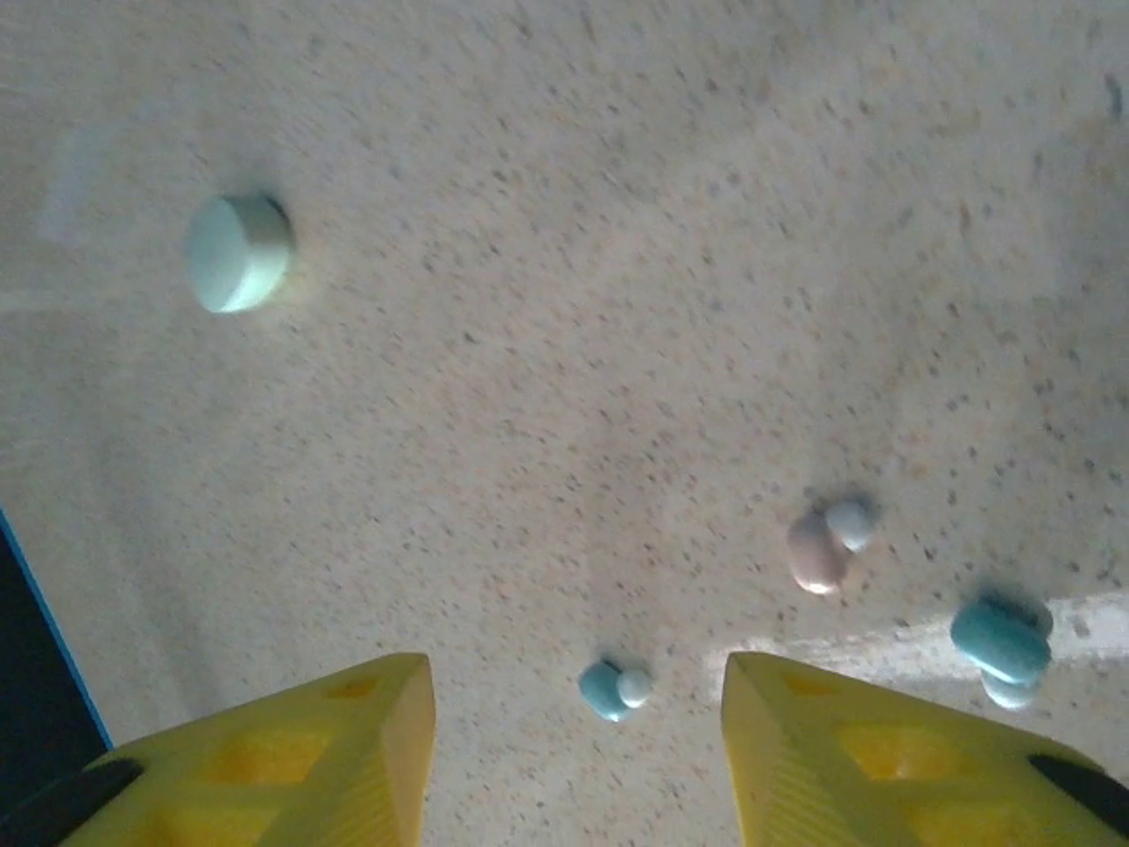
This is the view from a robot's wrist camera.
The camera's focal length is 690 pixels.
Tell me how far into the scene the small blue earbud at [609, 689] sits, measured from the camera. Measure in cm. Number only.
24.9
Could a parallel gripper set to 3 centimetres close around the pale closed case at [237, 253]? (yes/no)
no
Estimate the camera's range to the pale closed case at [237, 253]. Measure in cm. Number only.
28.6
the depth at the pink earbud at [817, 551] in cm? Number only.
18.7
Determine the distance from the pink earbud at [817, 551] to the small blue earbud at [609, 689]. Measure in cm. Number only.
10.1
